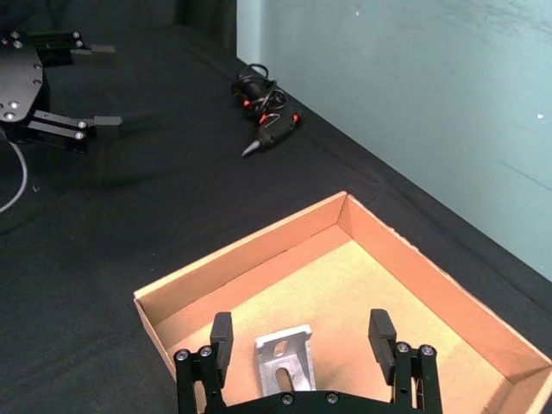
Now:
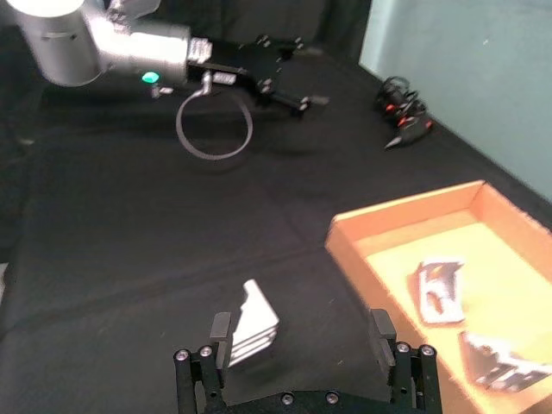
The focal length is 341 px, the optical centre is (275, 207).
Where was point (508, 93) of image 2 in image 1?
[385, 67]
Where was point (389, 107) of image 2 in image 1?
[245, 102]
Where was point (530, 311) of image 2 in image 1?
hidden
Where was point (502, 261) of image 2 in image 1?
[376, 290]
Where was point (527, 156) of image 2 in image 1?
[412, 132]
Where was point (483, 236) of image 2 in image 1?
[354, 259]
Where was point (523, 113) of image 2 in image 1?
[401, 87]
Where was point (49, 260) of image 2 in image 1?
out of view
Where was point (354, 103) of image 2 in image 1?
[210, 100]
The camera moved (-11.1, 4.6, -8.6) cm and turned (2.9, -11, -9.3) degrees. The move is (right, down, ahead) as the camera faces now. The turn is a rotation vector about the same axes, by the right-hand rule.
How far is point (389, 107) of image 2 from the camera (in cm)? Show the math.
Match in image 1: (245, 102)
Lens distortion: small
Corrected for the turn = (245, 102) rotated by (-2.9, 11, 9.3) degrees = (326, 122)
Shift in x = 326 - 389 = -63 px
Pixels from centre = 326 - 275 = 51 px
Depth = (focal length * move right - pixels from centre * move ahead) / shift = (341 * (-11.1) - 51 * (-8.6)) / (-63) = (-3785.1 - (-438.6)) / (-63) = -3346.5 / (-63) = 53.1 cm
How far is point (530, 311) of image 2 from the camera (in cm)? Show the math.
Match in image 1: hidden, so can't triangulate
Depth ≈ 30.8 cm
